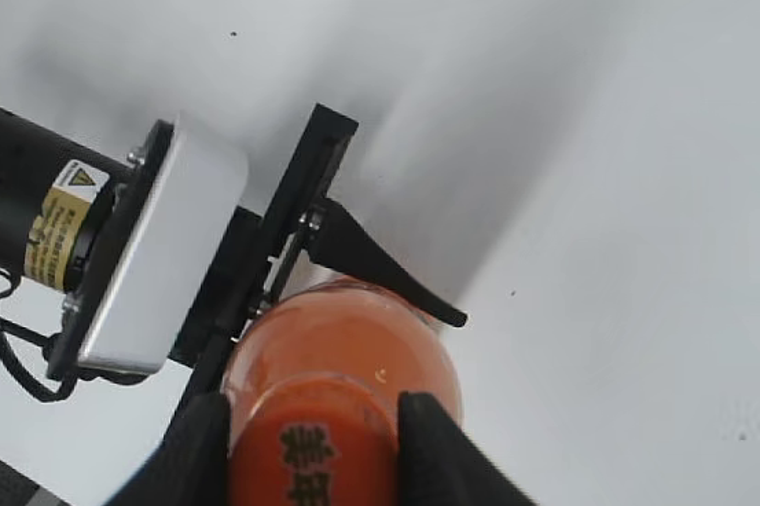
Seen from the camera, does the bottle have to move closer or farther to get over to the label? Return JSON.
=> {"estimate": "farther"}
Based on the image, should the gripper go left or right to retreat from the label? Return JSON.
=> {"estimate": "right"}
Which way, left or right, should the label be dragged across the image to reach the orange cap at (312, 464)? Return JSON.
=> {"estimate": "right"}
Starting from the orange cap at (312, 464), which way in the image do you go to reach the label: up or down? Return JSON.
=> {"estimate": "up"}
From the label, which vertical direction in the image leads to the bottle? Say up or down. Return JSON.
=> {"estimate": "down"}
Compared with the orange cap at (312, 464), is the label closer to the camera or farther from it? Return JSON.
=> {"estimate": "farther"}
